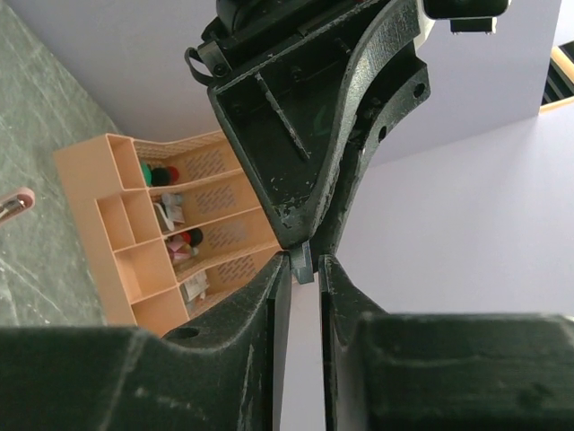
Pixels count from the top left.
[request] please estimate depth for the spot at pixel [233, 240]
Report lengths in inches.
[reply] 34.7 in
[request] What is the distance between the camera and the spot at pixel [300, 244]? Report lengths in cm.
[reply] 14.2 cm
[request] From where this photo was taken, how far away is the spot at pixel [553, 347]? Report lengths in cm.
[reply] 3.1 cm
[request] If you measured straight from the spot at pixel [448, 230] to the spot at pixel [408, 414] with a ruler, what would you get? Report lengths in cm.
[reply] 86.3 cm
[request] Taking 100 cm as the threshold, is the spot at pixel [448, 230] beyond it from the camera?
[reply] No
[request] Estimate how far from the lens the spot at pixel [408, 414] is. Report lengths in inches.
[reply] 1.1 in
